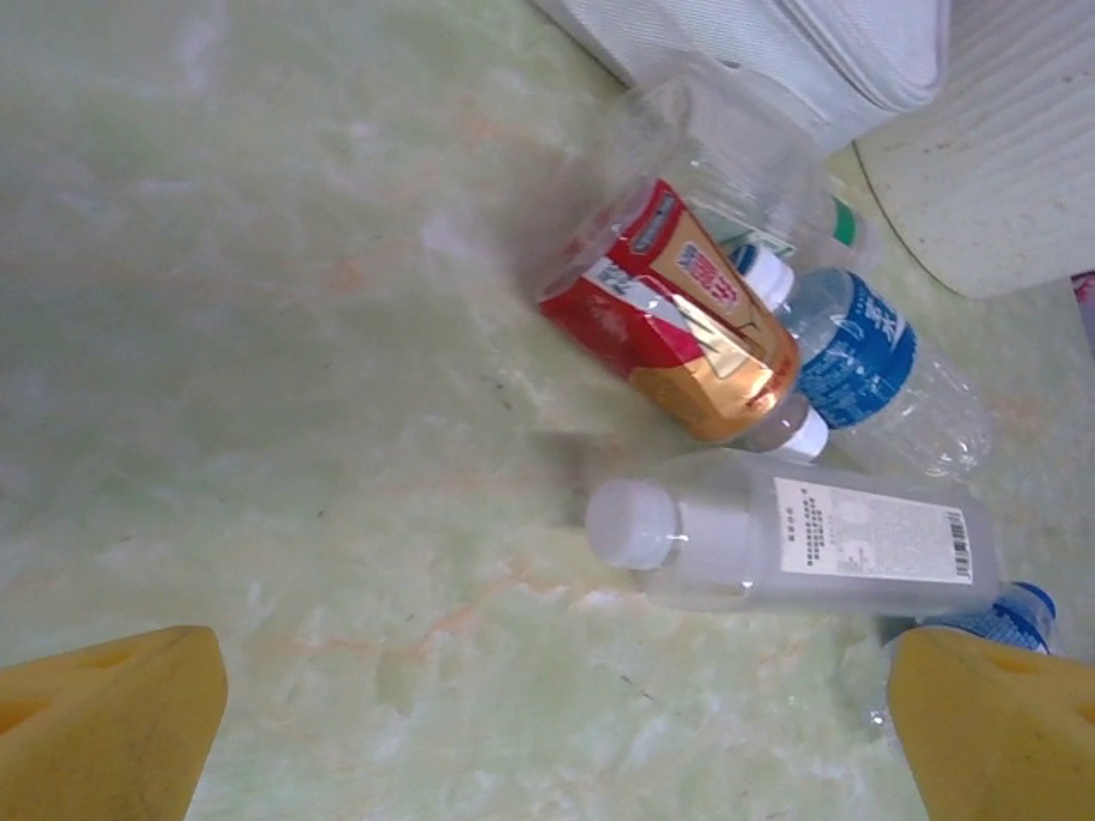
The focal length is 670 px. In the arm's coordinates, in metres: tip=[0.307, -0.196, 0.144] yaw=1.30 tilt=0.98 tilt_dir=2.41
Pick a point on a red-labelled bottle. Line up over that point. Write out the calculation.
Red-labelled bottle: pixel (668, 318)
Spot straight below the gripper: (317, 624)
Error right in the picture ≈ 0.094 m
Error up in the picture ≈ 0.104 m
Picture right, in the arm's axes = (cos(yaw), sin(yaw)) = (cos(1.30), sin(1.30)) = (0.267, 0.964)
Picture up, in the arm's axes = (-sin(yaw), cos(yaw)) = (-0.964, 0.267)
Move = error right × picture right + error up × picture up = 0.094 × (0.267, 0.964) + 0.104 × (-0.964, 0.267) = (-0.075, 0.118) m
Goal = tip + move = (0.307, -0.196) + (-0.075, 0.118) = (0.232, -0.078) m
Distance to move = √((-0.075)² + 0.118²) = 0.140 m
Lined up already (within 0.02 m)? 0.140 ≥ 0.02, so no
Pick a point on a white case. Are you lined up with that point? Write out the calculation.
White case: pixel (804, 45)
Spot straight below the gripper: (317, 624)
Error right in the picture ≈ 0.149 m
Error up in the picture ≈ 0.236 m
Picture right, in the arm's axes = (cos(yaw), sin(yaw)) = (cos(1.30), sin(1.30)) = (0.267, 0.964)
Picture up, in the arm's axes = (-sin(yaw), cos(yaw)) = (-0.964, 0.267)
Move = error right × picture right + error up × picture up = 0.149 × (0.267, 0.964) + 0.236 × (-0.964, 0.267) = (-0.188, 0.207) m
Goal = tip + move = (0.307, -0.196) + (-0.188, 0.207) = (0.119, 0.011) m
Distance to move = √((-0.188)² + 0.207²) = 0.280 m
Lined up (within 0.02 m)? 0.280 ≥ 0.02, so no
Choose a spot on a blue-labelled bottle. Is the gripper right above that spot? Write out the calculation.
Blue-labelled bottle: pixel (856, 351)
Spot straight below the gripper: (317, 624)
Error right in the picture ≈ 0.194 m
Error up in the picture ≈ 0.115 m
Picture right, in the arm's axes = (cos(yaw), sin(yaw)) = (cos(1.30), sin(1.30)) = (0.267, 0.964)
Picture up, in the arm's axes = (-sin(yaw), cos(yaw)) = (-0.964, 0.267)
Move = error right × picture right + error up × picture up = 0.194 × (0.267, 0.964) + 0.115 × (-0.964, 0.267) = (-0.059, 0.218) m
Goal = tip + move = (0.307, -0.196) + (-0.059, 0.218) = (0.248, 0.022) m
Distance to move = √((-0.059)² + 0.218²) = 0.226 m
Lined up (within 0.02 m)? 0.226 ≥ 0.02, so no
